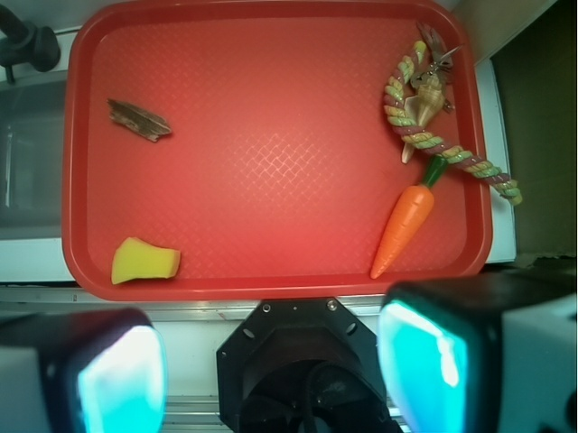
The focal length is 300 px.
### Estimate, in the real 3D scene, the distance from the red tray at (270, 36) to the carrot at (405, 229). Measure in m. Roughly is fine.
0.24 meters

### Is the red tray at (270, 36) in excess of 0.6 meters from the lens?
No

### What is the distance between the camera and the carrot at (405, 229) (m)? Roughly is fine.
0.27 meters

